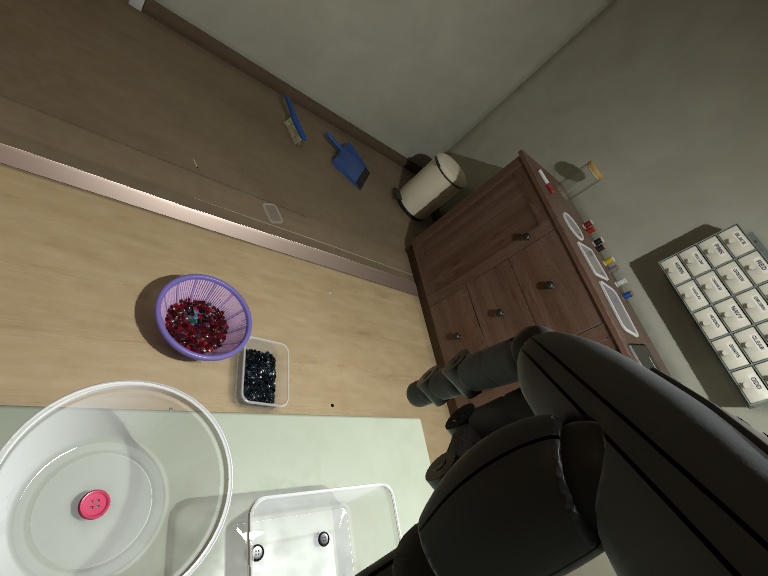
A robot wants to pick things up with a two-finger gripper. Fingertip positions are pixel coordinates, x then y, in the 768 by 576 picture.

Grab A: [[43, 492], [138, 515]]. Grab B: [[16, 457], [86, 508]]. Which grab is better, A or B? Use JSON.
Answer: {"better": "A", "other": "finger_hits_object"}

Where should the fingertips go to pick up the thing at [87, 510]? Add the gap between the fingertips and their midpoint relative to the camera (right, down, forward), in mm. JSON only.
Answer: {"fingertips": [[76, 481], [109, 528]], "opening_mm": 42, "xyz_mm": [-213, 159, 300]}

